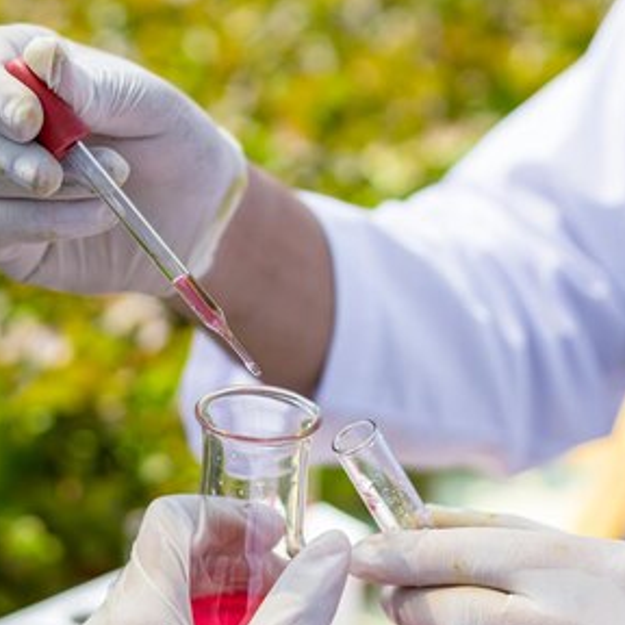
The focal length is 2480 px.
Looking at the picture, what's the actual width of the glass test tube at (380, 478)?
Roughly 16 millimeters
Longest side of the glass dropper pipette at (129, 215) — how long?
Roughly 141 millimeters
How far are the white latex glove at (61, 200) and the glass test tube at (380, 478) from each other?
Roughly 183 millimeters
